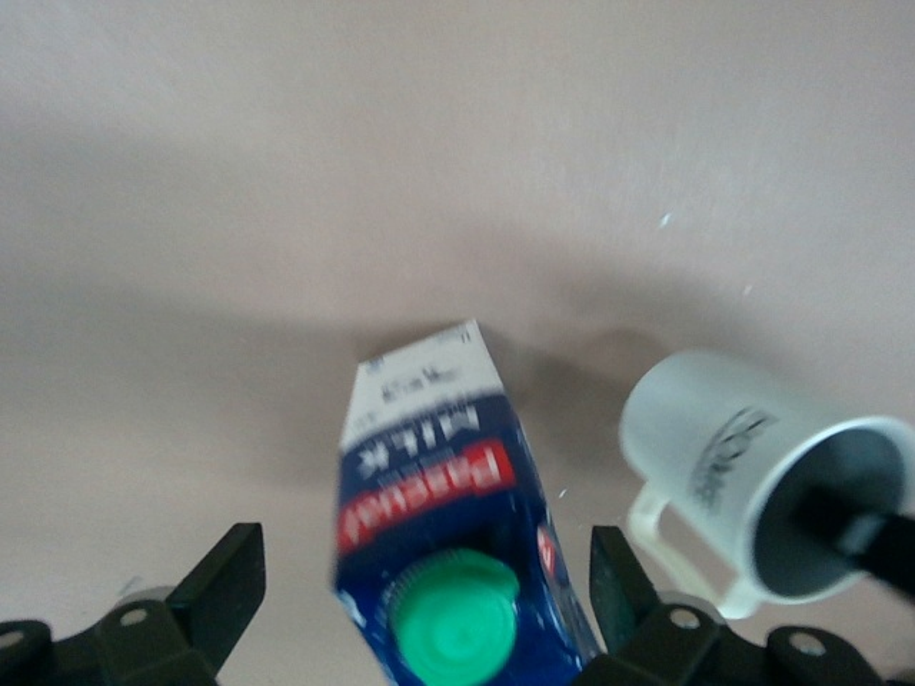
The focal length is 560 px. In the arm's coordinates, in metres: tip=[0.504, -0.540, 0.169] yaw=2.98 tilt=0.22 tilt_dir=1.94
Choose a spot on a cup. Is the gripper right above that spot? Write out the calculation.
Cup: at (729, 443)
Spot straight below the gripper: (427, 558)
Error right in the image ≈ 0.128 m
Error up in the image ≈ 0.002 m
Image right, in the arm's axes = (cos(yaw), sin(yaw)) = (cos(2.98), sin(2.98)) = (-0.987, 0.161)
Image up, in the arm's axes = (-sin(yaw), cos(yaw)) = (-0.161, -0.987)
Move = error right · image right + error up · image up = 0.128 · (-0.987, 0.161) + 0.002 · (-0.161, -0.987) = (-0.127, 0.019) m
New position = tip + move = (0.504, -0.540) + (-0.127, 0.019) = (0.377, -0.521) m
Length of the move = √((-0.127)² + 0.019²) = 0.128 m
Lined up (within 0.02 m)? 0.128 ≥ 0.02, so no
